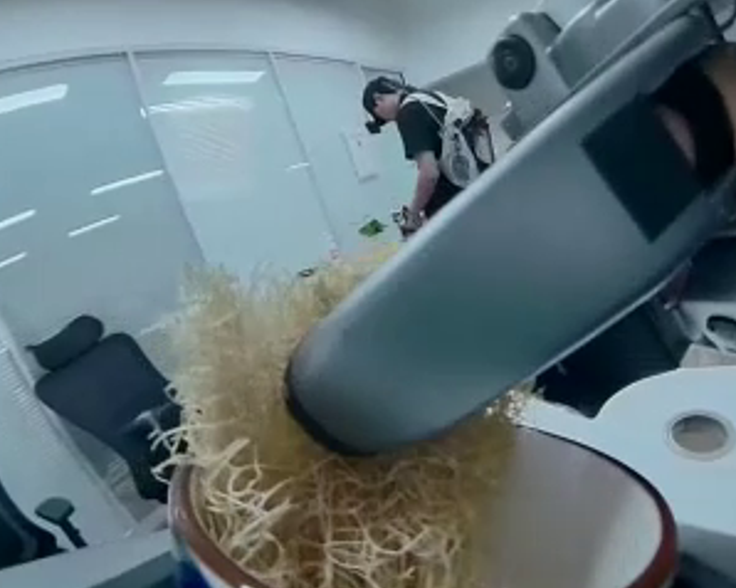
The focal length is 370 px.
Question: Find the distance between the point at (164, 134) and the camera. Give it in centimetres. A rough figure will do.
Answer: 197 centimetres

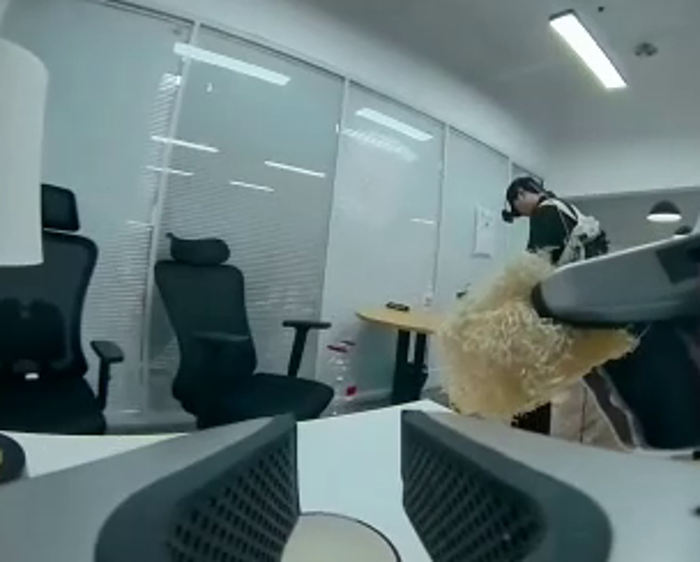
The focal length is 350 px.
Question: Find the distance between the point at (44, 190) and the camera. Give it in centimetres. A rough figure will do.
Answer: 108 centimetres

